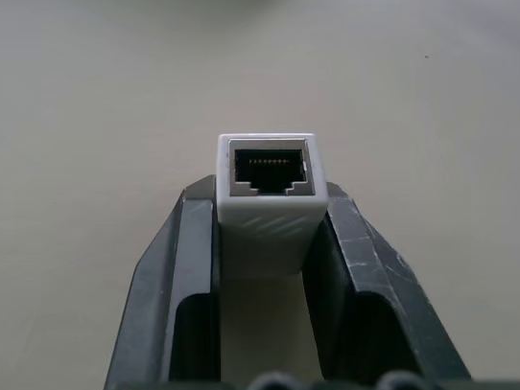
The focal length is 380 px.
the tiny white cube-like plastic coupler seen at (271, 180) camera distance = 8.1 centimetres.
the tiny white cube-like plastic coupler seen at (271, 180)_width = 2.0 centimetres.
